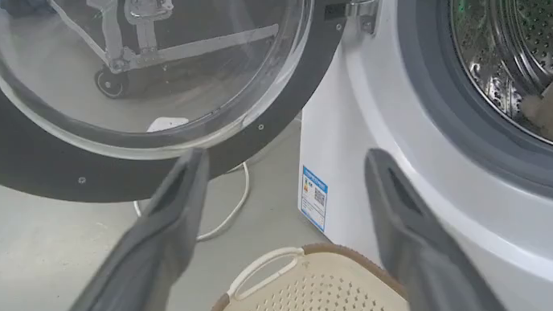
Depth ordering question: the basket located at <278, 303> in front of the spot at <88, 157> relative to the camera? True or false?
false

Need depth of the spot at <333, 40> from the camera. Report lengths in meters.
0.473 m

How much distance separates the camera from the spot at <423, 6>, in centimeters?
42.9 cm

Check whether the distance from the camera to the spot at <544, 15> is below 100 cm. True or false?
true

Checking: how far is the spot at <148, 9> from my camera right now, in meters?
0.351 m

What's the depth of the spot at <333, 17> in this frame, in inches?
17.9 in

